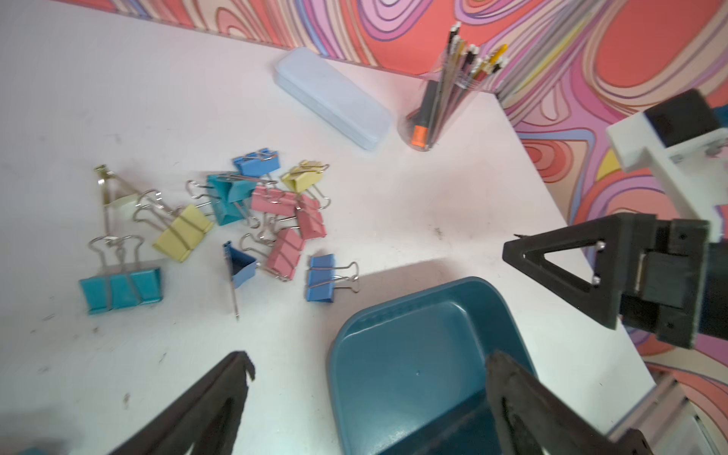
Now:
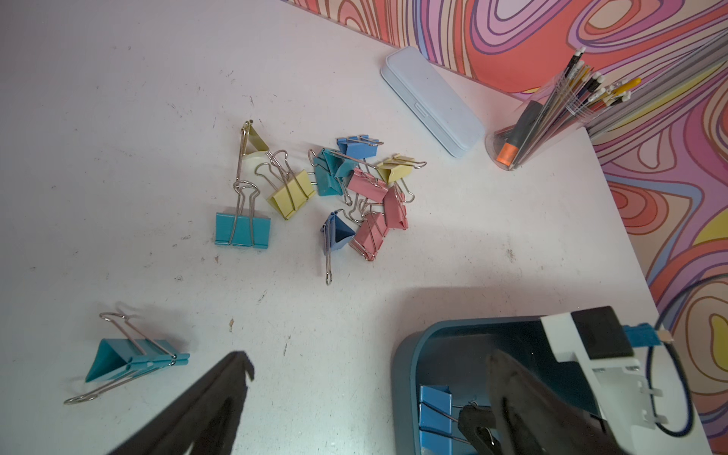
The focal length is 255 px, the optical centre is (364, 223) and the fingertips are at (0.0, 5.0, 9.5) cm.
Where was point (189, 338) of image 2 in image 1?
[70, 434]
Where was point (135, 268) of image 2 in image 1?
out of view
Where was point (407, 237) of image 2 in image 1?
[328, 243]
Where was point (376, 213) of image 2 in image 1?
[287, 229]
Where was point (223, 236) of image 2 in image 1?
[99, 302]
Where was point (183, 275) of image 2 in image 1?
[51, 363]
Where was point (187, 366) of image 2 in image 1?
out of view
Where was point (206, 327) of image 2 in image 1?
[92, 413]
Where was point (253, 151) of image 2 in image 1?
[123, 197]
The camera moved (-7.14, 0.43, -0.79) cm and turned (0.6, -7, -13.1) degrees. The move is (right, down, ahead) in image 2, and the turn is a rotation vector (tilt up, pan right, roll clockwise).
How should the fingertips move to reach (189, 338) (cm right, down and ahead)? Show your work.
In image 1: (70, 434)
Lens distortion: small
Without the rotation = (70, 434) rotated by (-0.6, 7, 13.1) degrees = (99, 351)
Parallax in x = 99 - 189 = -90 px
Pixels from centre = 99 - 364 = -265 px
Depth = (focal length · move right - pixels from centre · move ahead) / parallax = (255 · (-7.14) - (-265) · (-0.79)) / (-90) = (-1820.7 - 209.35) / (-90) = -2030.05 / (-90) = 22.6 cm
Right of the camera ≈ -15.6 cm
Down from the camera ≈ 9.6 cm
Offset = (right, down, depth) - fingertips = (-15.6, 9.6, 22.6) - (0.0, 5.0, 9.5) = (-15.6, 4.6, 13.1) cm
Would the fingertips close on that exact spot? no
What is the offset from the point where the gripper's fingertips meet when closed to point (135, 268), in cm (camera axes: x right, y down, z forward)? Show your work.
In image 1: out of view, so can't triangulate
Depth by eye ≈ 23.2 cm
Right of the camera ≈ -21.0 cm
Down from the camera ≈ 3.8 cm
Offset = (right, down, depth) - fingertips = (-21.0, 3.8, 23.2) - (0.0, 5.0, 9.5) = (-21.0, -1.2, 13.7) cm
Would the fingertips close on that exact spot? no
